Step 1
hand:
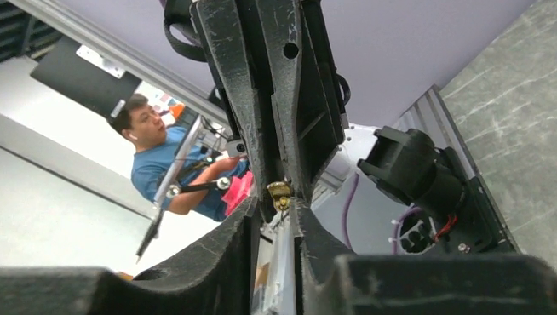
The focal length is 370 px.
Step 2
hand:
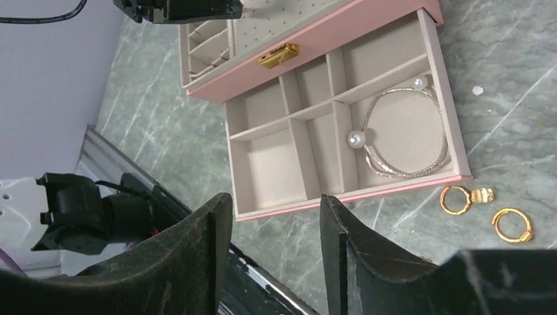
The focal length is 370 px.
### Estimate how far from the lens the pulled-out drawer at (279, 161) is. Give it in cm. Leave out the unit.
37.3

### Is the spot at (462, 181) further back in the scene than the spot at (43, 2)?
Nope

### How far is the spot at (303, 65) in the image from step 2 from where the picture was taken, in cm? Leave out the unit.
35.8

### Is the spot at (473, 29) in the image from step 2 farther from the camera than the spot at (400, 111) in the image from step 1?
Nope

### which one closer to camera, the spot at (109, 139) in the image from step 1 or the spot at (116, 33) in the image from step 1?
spot at (116, 33) in the image from step 1

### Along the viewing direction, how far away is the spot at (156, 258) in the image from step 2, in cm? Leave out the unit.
8.5

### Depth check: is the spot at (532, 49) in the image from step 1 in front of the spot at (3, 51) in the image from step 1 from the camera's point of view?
Yep

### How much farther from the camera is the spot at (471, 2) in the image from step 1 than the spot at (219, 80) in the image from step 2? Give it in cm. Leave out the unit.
27.9

